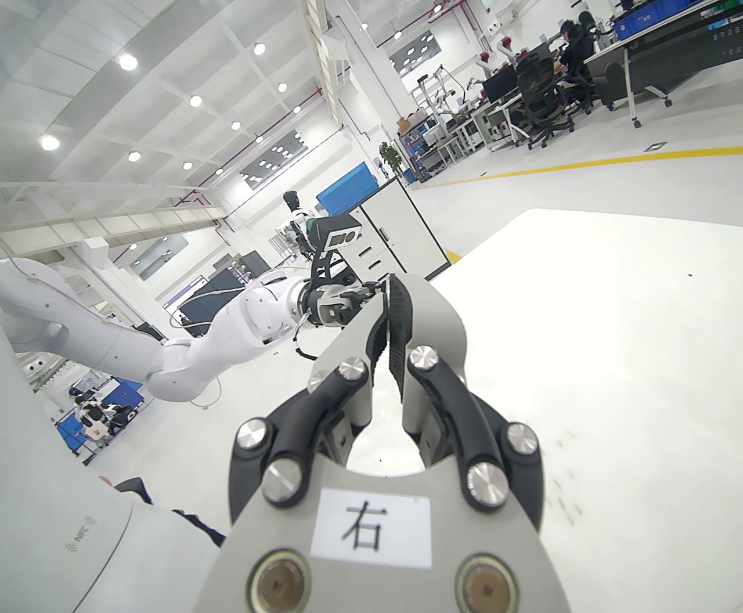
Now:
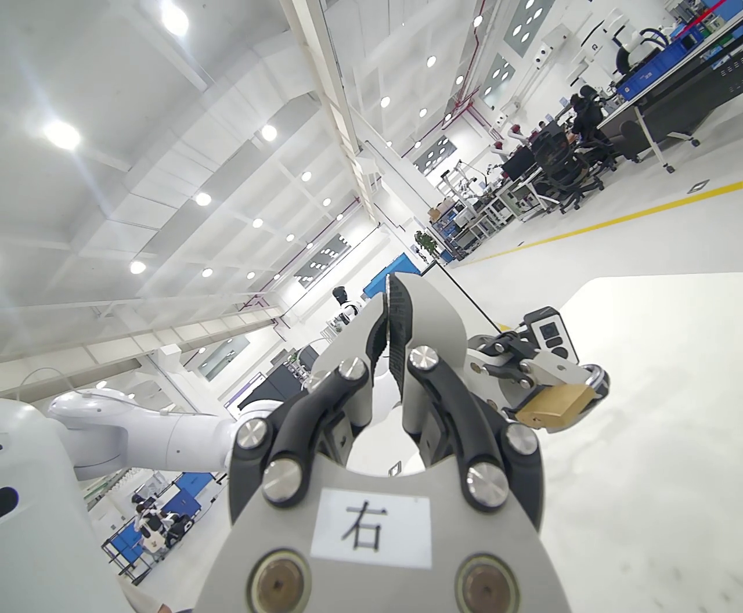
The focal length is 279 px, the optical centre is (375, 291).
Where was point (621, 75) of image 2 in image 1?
[622, 10]
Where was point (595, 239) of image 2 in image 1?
[549, 181]
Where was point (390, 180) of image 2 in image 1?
[360, 73]
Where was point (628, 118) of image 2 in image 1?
[615, 60]
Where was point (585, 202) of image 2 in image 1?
[553, 141]
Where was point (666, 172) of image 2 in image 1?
[632, 126]
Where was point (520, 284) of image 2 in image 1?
[472, 215]
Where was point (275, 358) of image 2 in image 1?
[218, 262]
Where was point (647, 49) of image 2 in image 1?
out of view
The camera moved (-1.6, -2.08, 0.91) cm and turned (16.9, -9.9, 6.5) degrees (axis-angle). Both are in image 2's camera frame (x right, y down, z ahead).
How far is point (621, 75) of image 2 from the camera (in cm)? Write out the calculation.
Match in image 1: (622, 10)
Lens distortion: too large to triangulate
Estimated depth ~ 283.8 cm
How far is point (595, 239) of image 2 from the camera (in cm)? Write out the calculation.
Match in image 1: (549, 181)
Lens distortion: small
With the camera's turn undone = (549, 181) rotated by (-16.9, 9.9, -6.5) degrees = (595, 239)
Shift in x = 595 - 595 = 0 px, too small to triangulate
Estimated depth ~ 259.9 cm
